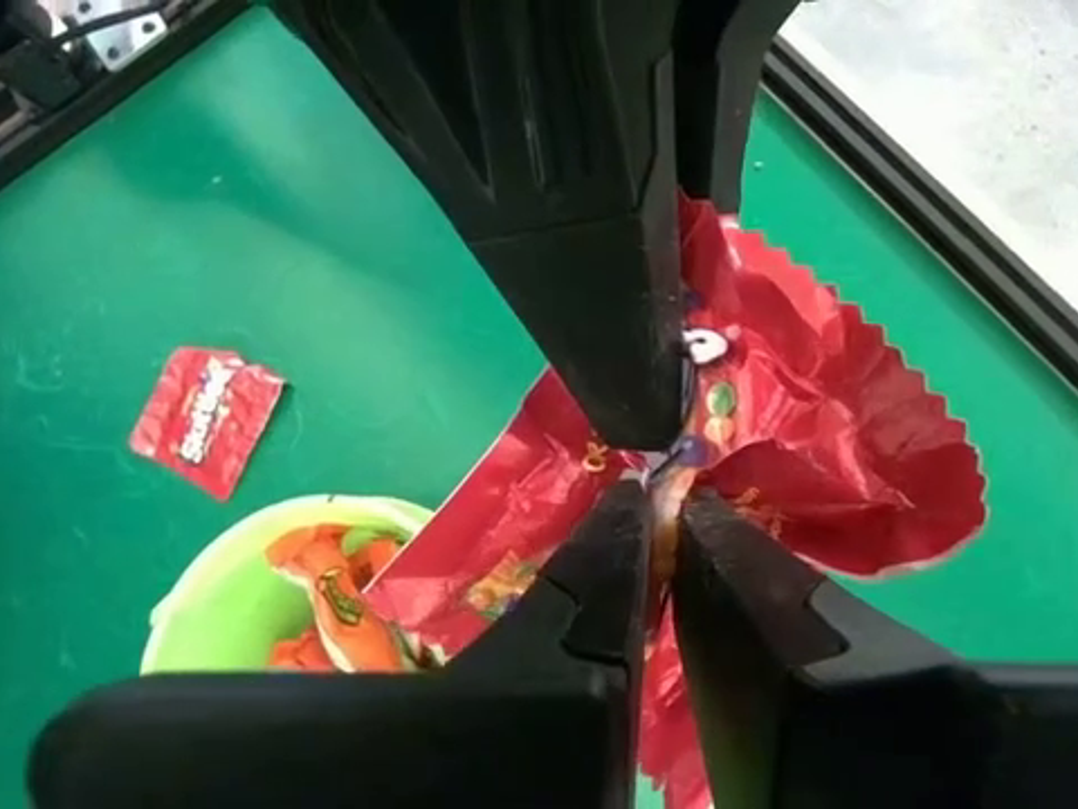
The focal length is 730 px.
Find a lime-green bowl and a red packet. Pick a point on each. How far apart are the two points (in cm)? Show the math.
Lime-green bowl: pixel (234, 607), depth ≈ 32.2 cm
Red packet: pixel (205, 416), depth ≈ 43.4 cm
Gap across the image ≈ 11.0 cm
Depth gap = 43.4 - 32.2 = 11.2 cm
Distance = sqrt(gap across the image^2 + depth gap^2) = sqrt(11.0^2 + 11.2^2) = 15.7 cm
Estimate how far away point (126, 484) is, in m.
0.44
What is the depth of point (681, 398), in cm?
10.5
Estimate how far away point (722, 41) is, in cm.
9.8
